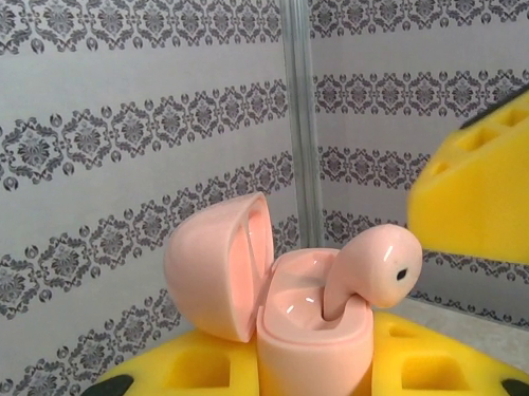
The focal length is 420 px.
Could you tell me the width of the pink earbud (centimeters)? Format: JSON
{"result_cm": 1.9}

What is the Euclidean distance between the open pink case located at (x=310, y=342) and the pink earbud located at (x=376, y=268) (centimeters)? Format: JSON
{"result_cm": 2.0}

